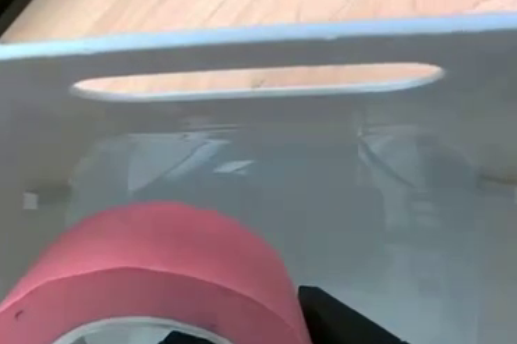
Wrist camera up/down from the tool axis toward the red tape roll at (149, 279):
Up
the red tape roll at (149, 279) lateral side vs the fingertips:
Left
